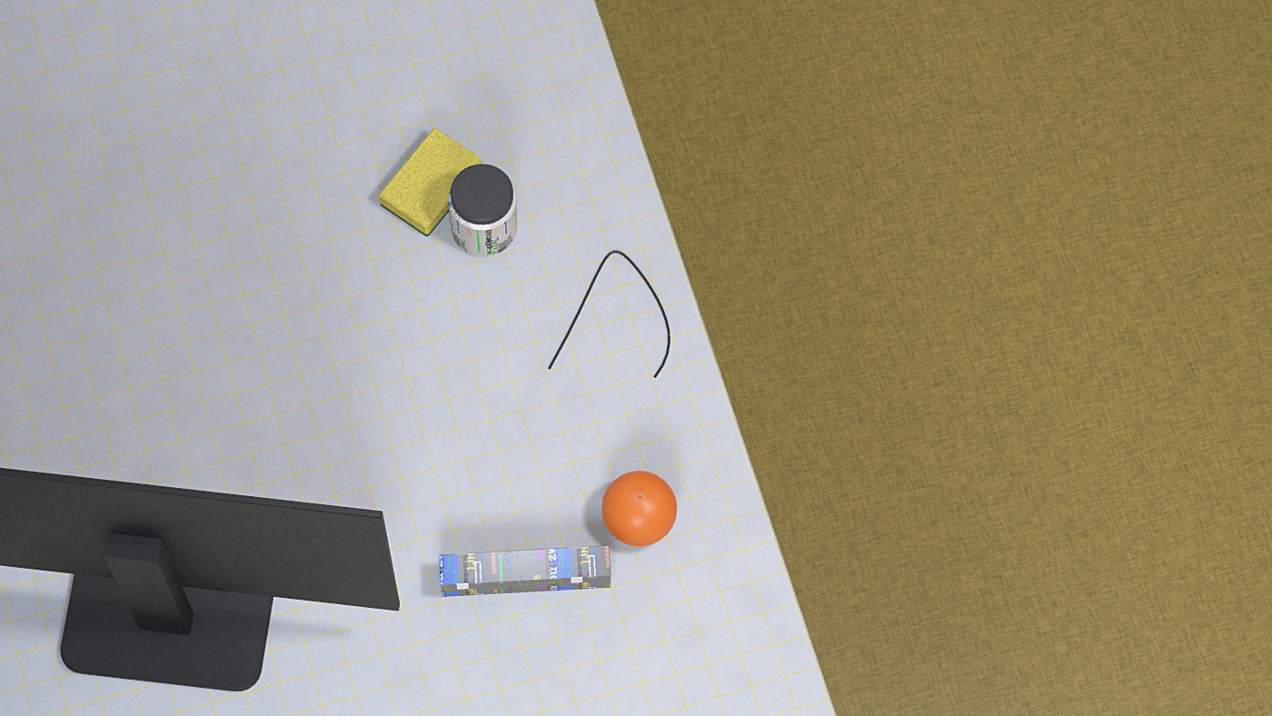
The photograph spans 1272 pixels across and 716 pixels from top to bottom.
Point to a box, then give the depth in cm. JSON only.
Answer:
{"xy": [524, 571], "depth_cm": 321.2}

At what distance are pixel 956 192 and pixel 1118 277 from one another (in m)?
0.263

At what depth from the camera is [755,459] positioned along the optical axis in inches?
161.62

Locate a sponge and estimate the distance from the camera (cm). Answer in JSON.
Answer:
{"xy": [426, 182], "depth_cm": 339.2}

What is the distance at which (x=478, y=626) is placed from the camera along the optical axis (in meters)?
3.235

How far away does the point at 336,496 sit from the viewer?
10.778 ft

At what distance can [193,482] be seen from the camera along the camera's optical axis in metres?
3.288

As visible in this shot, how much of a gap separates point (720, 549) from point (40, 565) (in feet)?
2.426

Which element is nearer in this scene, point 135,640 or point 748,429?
point 135,640

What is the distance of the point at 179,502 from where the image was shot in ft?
9.370

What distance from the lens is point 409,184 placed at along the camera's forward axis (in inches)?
133.48

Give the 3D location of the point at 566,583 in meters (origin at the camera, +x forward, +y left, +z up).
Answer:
(3.229, 0.076, -0.247)

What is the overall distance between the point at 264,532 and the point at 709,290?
1390 millimetres

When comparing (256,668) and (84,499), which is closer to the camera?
(84,499)

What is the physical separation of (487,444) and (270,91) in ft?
1.672

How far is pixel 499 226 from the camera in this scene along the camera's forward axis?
130.74 inches

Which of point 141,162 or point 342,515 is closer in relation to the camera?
point 342,515

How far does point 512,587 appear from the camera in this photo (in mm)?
3229

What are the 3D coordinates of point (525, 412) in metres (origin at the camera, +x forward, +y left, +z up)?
(3.326, 0.124, -0.061)
